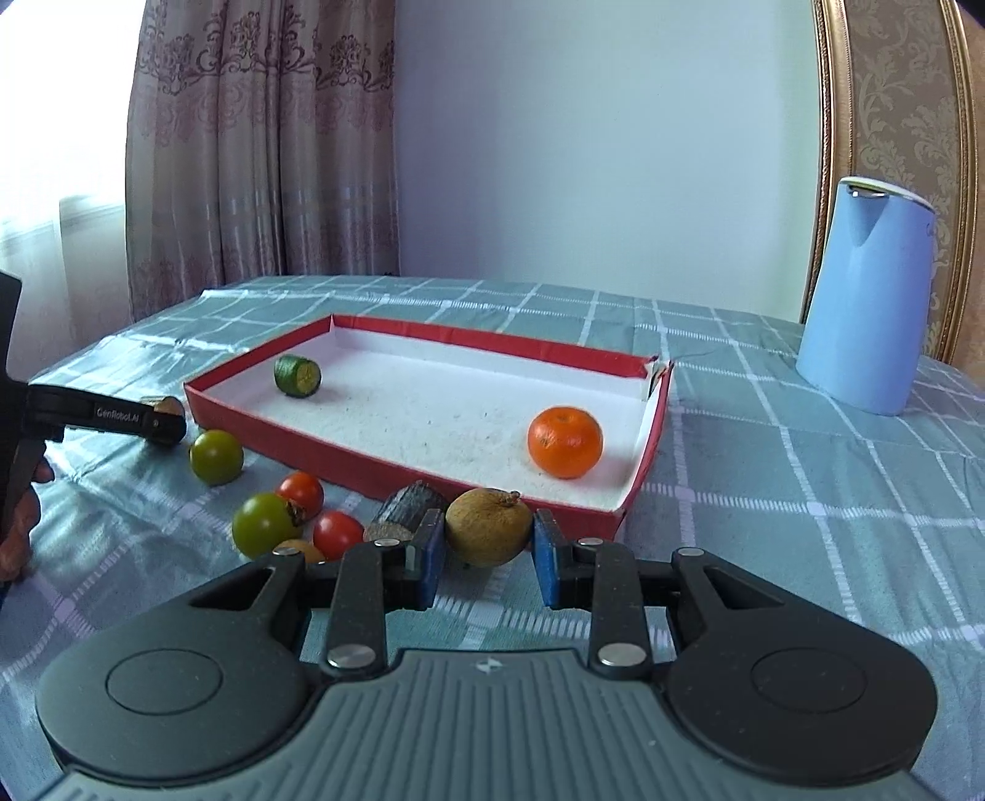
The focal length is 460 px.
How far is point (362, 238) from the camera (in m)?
1.330
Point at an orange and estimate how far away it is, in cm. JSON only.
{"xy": [562, 435], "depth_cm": 24.8}
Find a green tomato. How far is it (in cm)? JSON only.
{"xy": [217, 455], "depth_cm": 23.9}
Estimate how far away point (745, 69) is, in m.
0.714
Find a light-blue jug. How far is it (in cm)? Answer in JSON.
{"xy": [867, 318], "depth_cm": 32.9}
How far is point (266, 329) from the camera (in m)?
0.512
